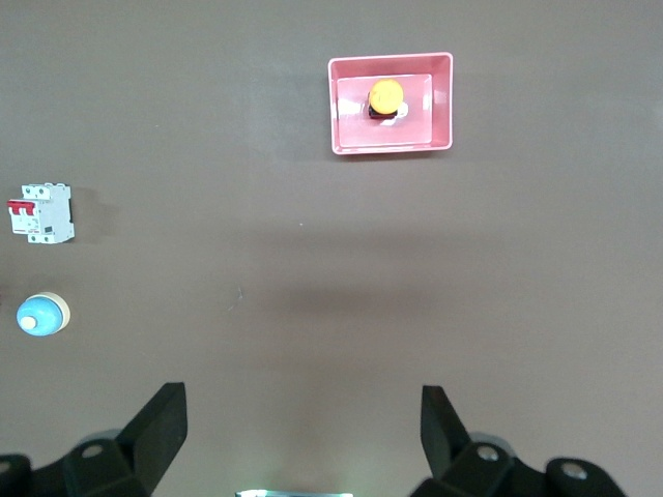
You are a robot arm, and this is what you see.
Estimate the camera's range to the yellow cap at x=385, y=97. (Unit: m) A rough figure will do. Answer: 0.46m
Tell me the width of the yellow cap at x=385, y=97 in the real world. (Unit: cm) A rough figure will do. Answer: 4cm
